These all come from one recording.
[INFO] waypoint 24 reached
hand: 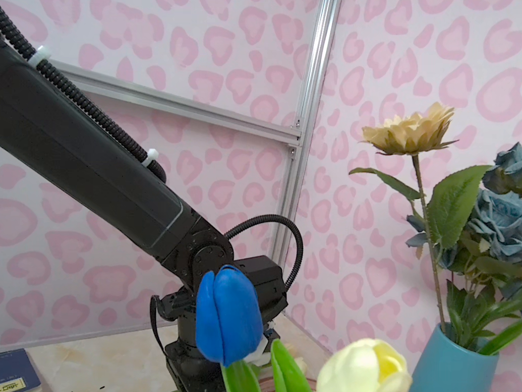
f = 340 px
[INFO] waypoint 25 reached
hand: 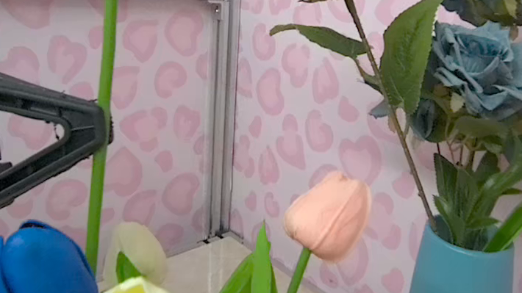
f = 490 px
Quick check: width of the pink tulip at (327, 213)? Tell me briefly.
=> Around 1.3 inches, I'd say.
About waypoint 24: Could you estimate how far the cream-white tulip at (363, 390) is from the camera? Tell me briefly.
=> Roughly 4.3 inches from the viewpoint.
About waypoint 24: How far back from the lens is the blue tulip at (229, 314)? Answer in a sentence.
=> I'd say 6.1 inches.
